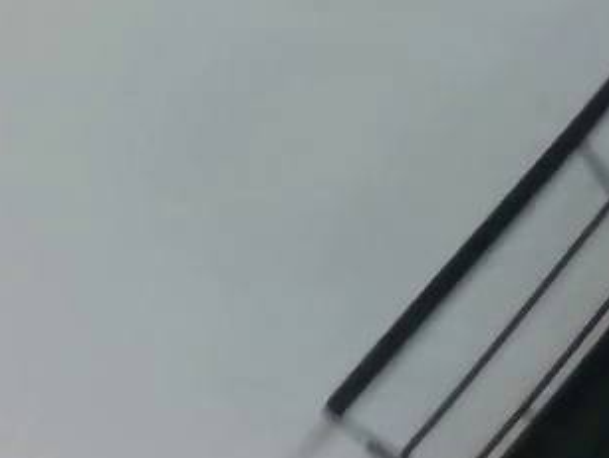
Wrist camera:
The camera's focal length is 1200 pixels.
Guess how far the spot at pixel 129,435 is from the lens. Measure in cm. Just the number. 56.4
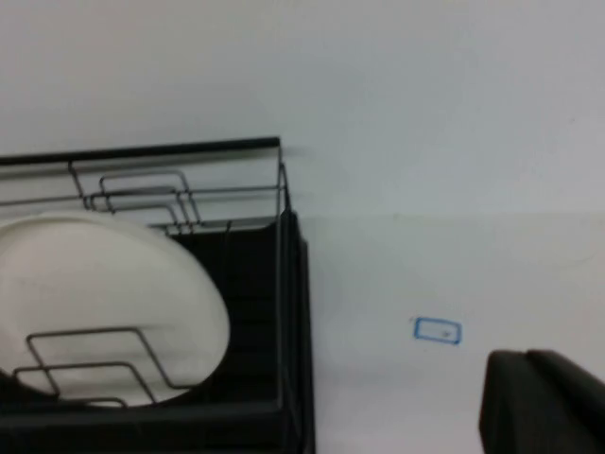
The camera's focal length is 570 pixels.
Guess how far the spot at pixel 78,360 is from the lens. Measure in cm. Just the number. 37.8
